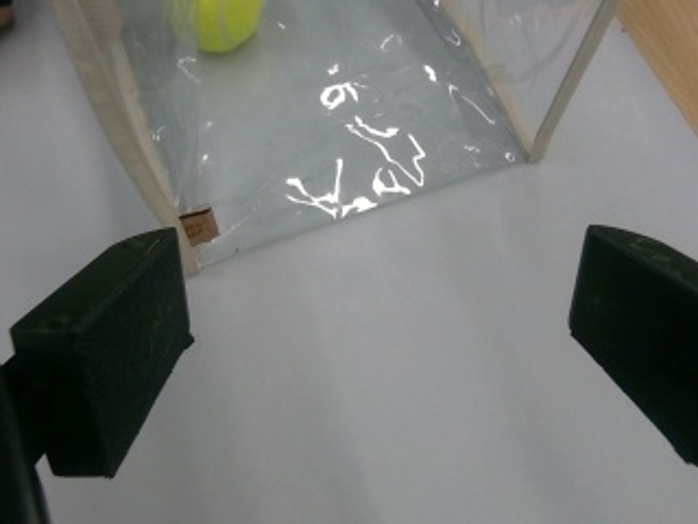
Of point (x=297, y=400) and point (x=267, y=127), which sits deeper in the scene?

Point (x=267, y=127)

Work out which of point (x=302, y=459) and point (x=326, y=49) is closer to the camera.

Point (x=302, y=459)

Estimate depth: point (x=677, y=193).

32.3 centimeters

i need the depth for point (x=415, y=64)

35.2 centimeters

